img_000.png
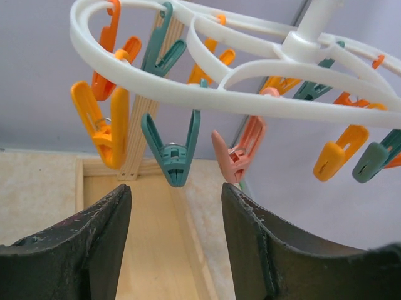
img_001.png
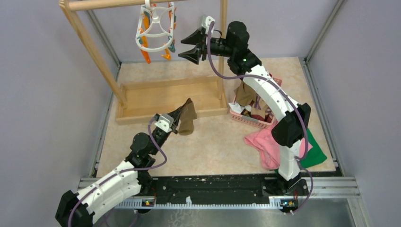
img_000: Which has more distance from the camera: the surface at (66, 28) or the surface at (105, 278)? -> the surface at (66, 28)
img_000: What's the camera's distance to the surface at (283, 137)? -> 67.3 cm
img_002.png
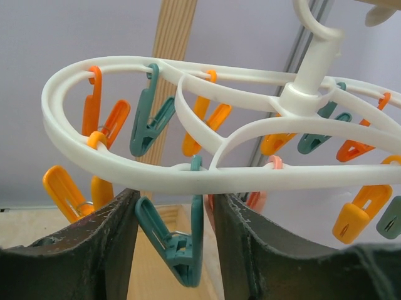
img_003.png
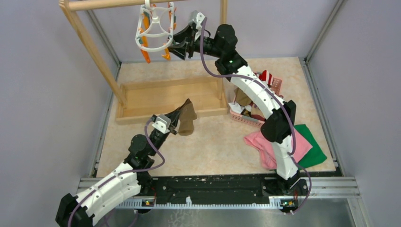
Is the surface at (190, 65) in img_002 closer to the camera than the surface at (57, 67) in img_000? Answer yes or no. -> yes
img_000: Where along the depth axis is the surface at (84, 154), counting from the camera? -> 70.0 cm
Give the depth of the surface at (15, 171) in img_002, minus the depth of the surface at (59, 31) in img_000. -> 9.6 cm
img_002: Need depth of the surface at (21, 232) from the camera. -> 56.6 cm
